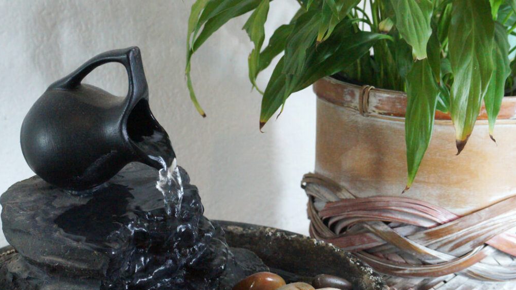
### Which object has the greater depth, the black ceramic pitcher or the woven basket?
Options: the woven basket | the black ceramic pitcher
the woven basket

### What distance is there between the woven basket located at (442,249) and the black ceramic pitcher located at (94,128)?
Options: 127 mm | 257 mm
257 mm

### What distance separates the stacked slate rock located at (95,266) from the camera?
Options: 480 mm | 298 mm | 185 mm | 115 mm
480 mm

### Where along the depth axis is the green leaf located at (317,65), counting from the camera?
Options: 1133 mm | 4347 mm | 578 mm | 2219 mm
578 mm

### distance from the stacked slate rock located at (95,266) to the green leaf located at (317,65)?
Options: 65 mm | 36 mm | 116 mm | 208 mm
208 mm

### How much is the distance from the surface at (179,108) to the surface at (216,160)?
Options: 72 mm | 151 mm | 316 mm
72 mm

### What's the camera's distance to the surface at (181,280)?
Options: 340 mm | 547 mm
547 mm

